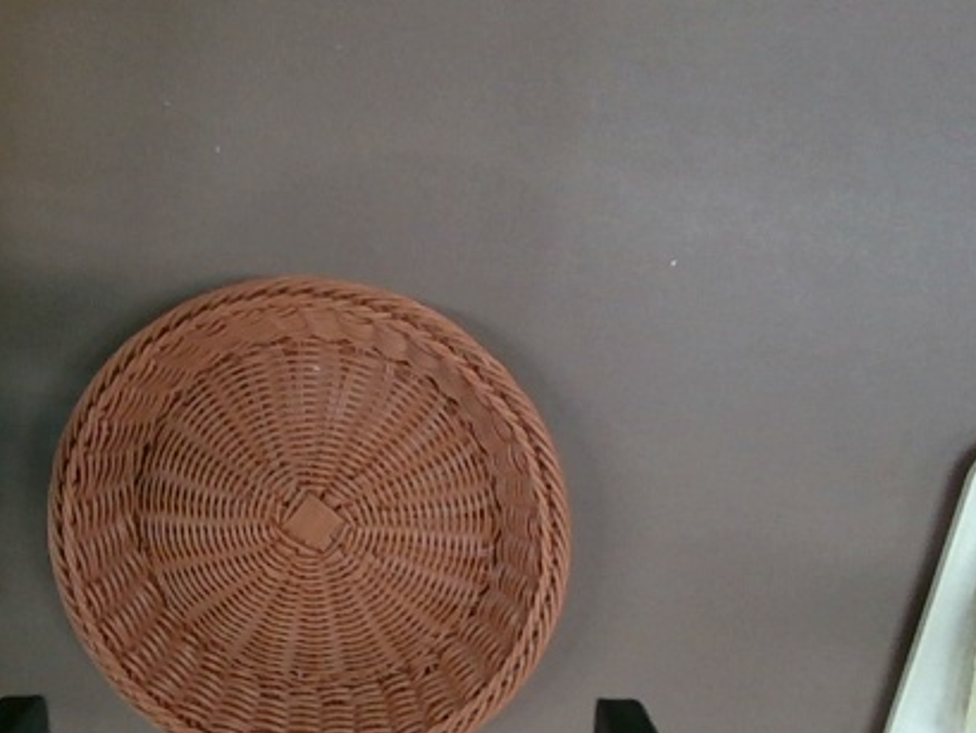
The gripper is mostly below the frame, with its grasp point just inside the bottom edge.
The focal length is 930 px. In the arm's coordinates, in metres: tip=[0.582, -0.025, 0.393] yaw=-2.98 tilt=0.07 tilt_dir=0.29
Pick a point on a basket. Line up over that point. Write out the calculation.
Basket: pixel (311, 524)
Where the gripper would land: (417, 392)
Gap right in the picture ≈ -0.064 m
Gap up in the picture ≈ -0.081 m
Picture right, in the arm's axes = (cos(yaw), sin(yaw)) = (cos(-2.98), sin(-2.98)) = (-0.987, -0.161)
Picture up, in the arm's axes = (-sin(yaw), cos(yaw)) = (0.161, -0.987)
Move = gap right × picture right + gap up × picture up = -0.064 × (-0.987, -0.161) + (-0.081) × (0.161, -0.987) = (0.050, 0.090) m
New position = tip + move = (0.582, -0.025) + (0.050, 0.090) = (0.632, 0.065) m
Length of the move = √(0.050² + 0.090²) = 0.103 m
Lined up before the move (within 0.02 m)? 0.103 ≥ 0.02, so no
